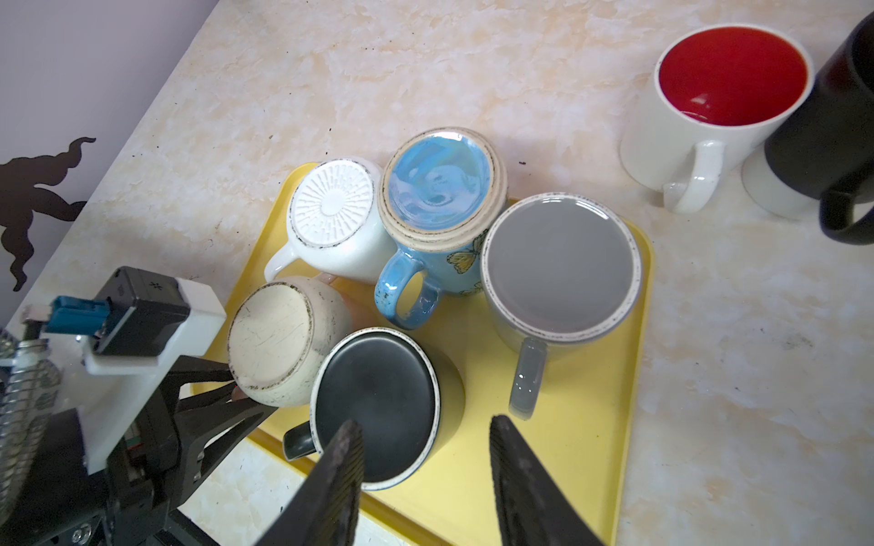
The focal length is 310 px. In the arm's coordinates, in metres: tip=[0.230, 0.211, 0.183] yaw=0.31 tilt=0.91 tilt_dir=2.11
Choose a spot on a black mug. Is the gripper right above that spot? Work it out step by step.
Black mug: pixel (373, 401)
Spot straight below the gripper: (479, 413)
Offset right in the image ≈ -0.050 m
Offset up in the image ≈ 0.009 m
Image right, in the arm's axes = (cos(yaw), sin(yaw)) = (cos(0.31), sin(0.31)) = (0.952, 0.305)
Image up, in the arm's axes = (-sin(yaw), cos(yaw)) = (-0.305, 0.952)
Move = offset right * image right + offset up * image up = -0.050 * (0.952, 0.305) + 0.009 * (-0.305, 0.952) = (-0.050, -0.007) m
New position = tip + move = (0.230, 0.211) + (-0.050, -0.007) = (0.180, 0.204) m
Distance to move = sqrt((-0.050)^2 + (-0.007)^2) = 0.050 m
Lined up (within 0.02 m)? 0.050 >= 0.02, so no
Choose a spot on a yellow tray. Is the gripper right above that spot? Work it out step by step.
Yellow tray: pixel (591, 426)
Spot straight below the gripper: (479, 413)
Offset right in the image ≈ 0.079 m
Offset up in the image ≈ -0.008 m
Image right, in the arm's axes = (cos(yaw), sin(yaw)) = (cos(0.31), sin(0.31)) = (0.952, 0.305)
Image up, in the arm's axes = (-sin(yaw), cos(yaw)) = (-0.305, 0.952)
Move = offset right * image right + offset up * image up = 0.079 * (0.952, 0.305) + (-0.008) * (-0.305, 0.952) = (0.078, 0.016) m
New position = tip + move = (0.230, 0.211) + (0.078, 0.016) = (0.308, 0.227) m
Distance to move = sqrt(0.078^2 + 0.016^2) = 0.080 m
Lined up (within 0.02 m)? 0.080 >= 0.02, so no
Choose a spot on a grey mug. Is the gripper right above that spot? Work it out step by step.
Grey mug: pixel (560, 264)
Spot straight below the gripper: (479, 413)
Offset right in the image ≈ 0.058 m
Offset up in the image ≈ 0.067 m
Image right, in the arm's axes = (cos(yaw), sin(yaw)) = (cos(0.31), sin(0.31)) = (0.952, 0.305)
Image up, in the arm's axes = (-sin(yaw), cos(yaw)) = (-0.305, 0.952)
Move = offset right * image right + offset up * image up = 0.058 * (0.952, 0.305) + 0.067 * (-0.305, 0.952) = (0.035, 0.081) m
New position = tip + move = (0.230, 0.211) + (0.035, 0.081) = (0.265, 0.292) m
Distance to move = sqrt(0.035^2 + 0.081^2) = 0.088 m
Lined up (within 0.02 m)? 0.088 >= 0.02, so no
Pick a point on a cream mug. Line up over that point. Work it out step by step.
Cream mug: pixel (274, 340)
Spot straight below the gripper: (479, 413)
Offset right in the image ≈ -0.124 m
Offset up in the image ≈ 0.044 m
Image right, in the arm's axes = (cos(yaw), sin(yaw)) = (cos(0.31), sin(0.31)) = (0.952, 0.305)
Image up, in the arm's axes = (-sin(yaw), cos(yaw)) = (-0.305, 0.952)
Move = offset right * image right + offset up * image up = -0.124 * (0.952, 0.305) + 0.044 * (-0.305, 0.952) = (-0.131, 0.004) m
New position = tip + move = (0.230, 0.211) + (-0.131, 0.004) = (0.099, 0.215) m
Distance to move = sqrt((-0.131)^2 + 0.004^2) = 0.131 m
Lined up already (within 0.02 m)? 0.131 >= 0.02, so no
